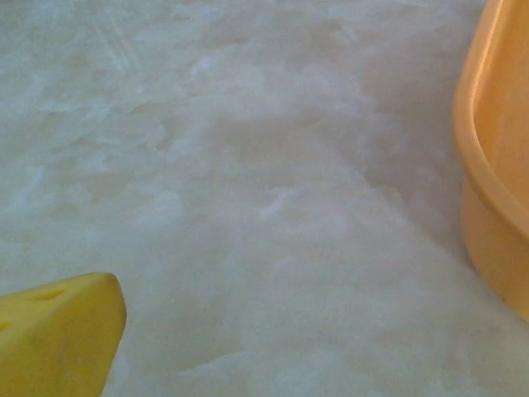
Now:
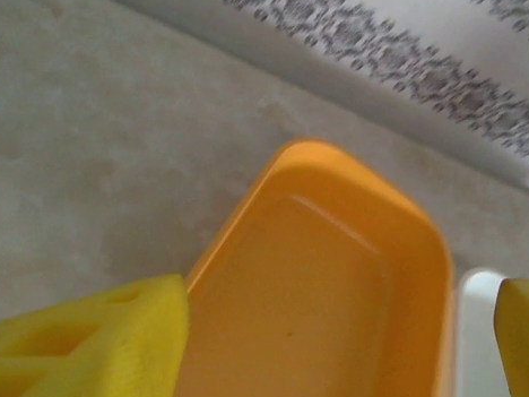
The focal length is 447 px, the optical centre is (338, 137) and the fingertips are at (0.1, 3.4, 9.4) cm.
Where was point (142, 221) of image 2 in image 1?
[395, 56]
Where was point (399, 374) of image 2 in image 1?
out of view
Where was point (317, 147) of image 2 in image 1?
out of view
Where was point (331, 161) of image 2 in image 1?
out of view
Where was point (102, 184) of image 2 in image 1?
[335, 38]
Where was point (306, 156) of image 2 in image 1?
out of view
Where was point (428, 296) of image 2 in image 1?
out of view
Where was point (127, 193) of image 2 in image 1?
[366, 39]
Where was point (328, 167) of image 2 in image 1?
out of view
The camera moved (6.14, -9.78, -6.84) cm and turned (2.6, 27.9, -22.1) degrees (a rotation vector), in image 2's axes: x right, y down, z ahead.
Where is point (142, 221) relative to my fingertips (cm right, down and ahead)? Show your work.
Same point in image 1: (395, 56)
Lens distortion: small
With the camera's turn undone = (395, 56) rotated by (-2.6, -27.9, 22.1) degrees = (200, 59)
Disparity in y = 59 - 221 = -162 px
Pixels from centre = 59 - 137 = -78 px
Depth = (focal length · move down - pixels from centre · move ahead) / disparity = (447 · (-9.78) - (-78) · (-6.84)) / (-162) = (-4371.66 - 533.52) / (-162) = -4905.18 / (-162) = 30.3 cm
Right of the camera = (x - centre x) · depth / focal length = (142 - 338) · 30.3 / 447 = -13.3 cm
Down from the camera = (y - centre y) · depth / focal length = (221 - 137) · 30.3 / 447 = 5.7 cm
Offset = (right, down, depth) - fingertips = (-13.3, 5.7, 30.3) - (0.1, 3.4, 9.4) = (-13.4, 2.3, 20.9) cm
Would closing now pinch that exact spot? no
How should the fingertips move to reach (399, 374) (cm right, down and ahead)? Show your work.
Same point in image 1: out of view, so can't triangulate
Estimated depth ≈ 29.6 cm
Right of the camera ≈ 4.1 cm
Down from the camera ≈ 15.9 cm
Offset = (right, down, depth) - fingertips = (4.1, 15.9, 29.6) - (0.1, 3.4, 9.4) = (4.0, 12.5, 20.2) cm
Would closing now pinch that exact spot? no
